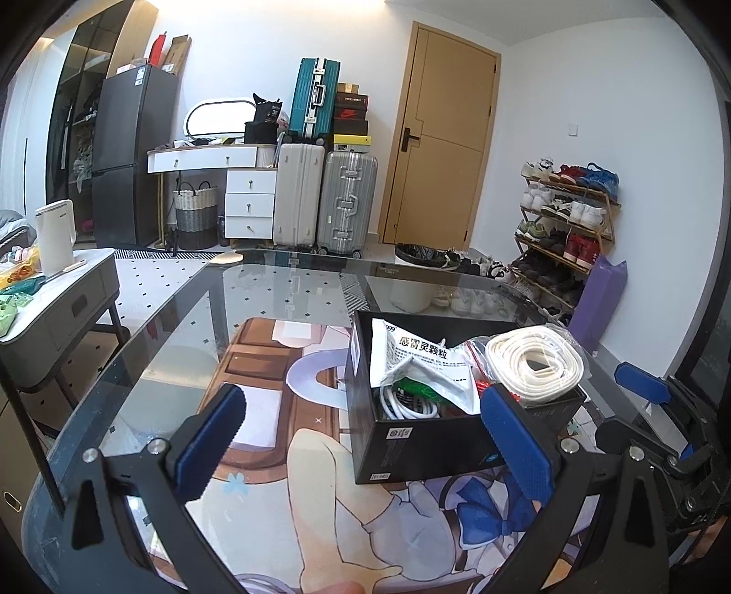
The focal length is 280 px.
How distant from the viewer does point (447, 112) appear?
197.2 cm

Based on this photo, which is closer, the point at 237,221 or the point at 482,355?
the point at 482,355

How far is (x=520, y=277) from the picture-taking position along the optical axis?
70.67 inches

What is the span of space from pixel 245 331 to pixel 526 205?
70.80 inches

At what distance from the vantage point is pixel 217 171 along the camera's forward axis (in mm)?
1833

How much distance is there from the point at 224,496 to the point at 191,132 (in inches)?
95.54

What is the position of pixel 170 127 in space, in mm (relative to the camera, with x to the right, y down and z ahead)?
(-1571, -1428, 1523)

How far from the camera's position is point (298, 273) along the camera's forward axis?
49.0cm

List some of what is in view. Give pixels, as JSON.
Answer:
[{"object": "white cable", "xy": [407, 405]}]

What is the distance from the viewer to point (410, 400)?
0.529ft

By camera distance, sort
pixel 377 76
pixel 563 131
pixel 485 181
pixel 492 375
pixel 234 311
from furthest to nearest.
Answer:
pixel 485 181 → pixel 377 76 → pixel 563 131 → pixel 234 311 → pixel 492 375

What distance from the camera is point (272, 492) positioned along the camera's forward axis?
0.482ft

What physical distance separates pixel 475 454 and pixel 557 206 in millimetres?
1698

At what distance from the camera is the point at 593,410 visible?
247 millimetres

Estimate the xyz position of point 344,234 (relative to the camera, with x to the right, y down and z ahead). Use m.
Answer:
(-0.133, -0.467, 1.860)

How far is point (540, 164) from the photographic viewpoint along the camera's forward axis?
1.36 metres

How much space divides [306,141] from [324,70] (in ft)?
1.75

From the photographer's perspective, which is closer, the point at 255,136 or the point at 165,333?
the point at 165,333
